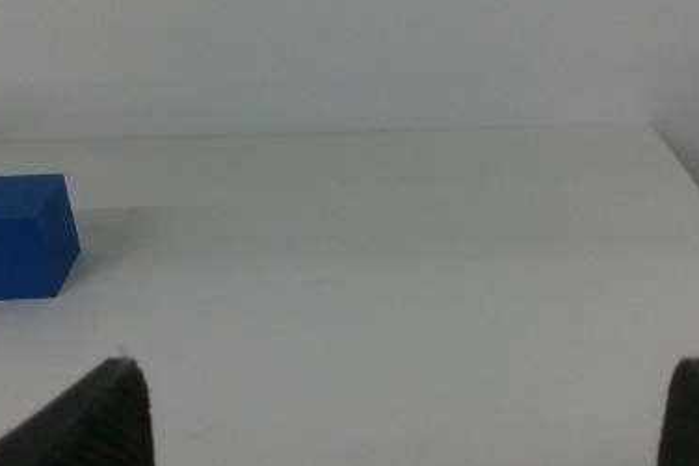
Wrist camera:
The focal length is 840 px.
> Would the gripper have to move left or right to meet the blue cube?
left
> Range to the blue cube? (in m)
0.433
